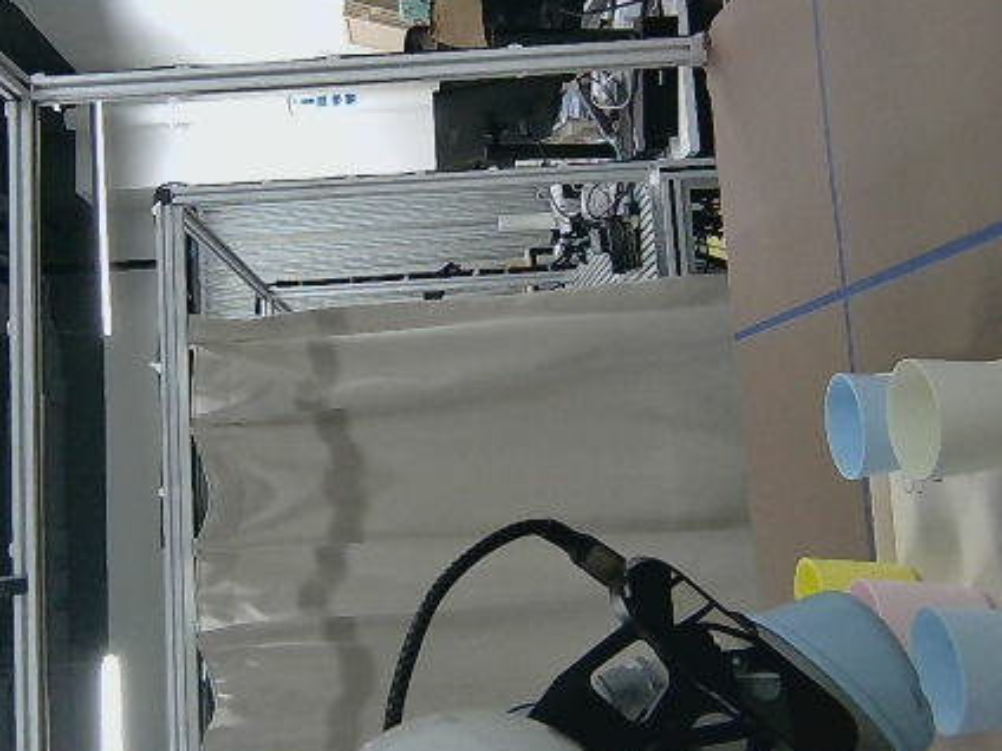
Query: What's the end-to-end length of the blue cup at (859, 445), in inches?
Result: ~2.8 inches
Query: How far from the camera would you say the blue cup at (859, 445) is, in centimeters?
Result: ~77.0 centimeters
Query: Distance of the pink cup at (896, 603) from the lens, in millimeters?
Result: ~737 millimeters
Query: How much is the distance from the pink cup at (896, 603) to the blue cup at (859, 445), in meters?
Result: ~0.109 meters
